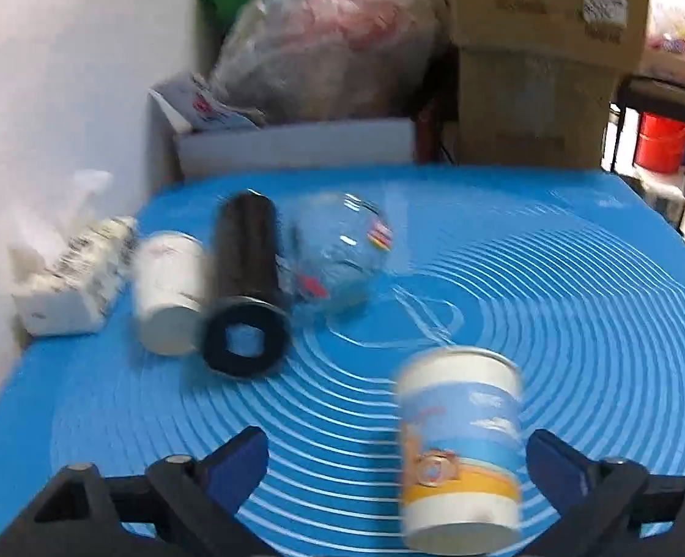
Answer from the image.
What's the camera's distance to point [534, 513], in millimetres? About 198 millimetres from the camera.
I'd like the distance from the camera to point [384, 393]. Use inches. Roughly 11.1 inches.
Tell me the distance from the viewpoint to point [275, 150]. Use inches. About 25.1 inches from the camera.
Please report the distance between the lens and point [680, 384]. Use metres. Point [680, 384] sits about 0.252 metres away.
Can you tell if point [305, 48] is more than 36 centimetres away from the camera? Yes
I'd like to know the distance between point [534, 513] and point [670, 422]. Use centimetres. Best guess: 11.9 centimetres.
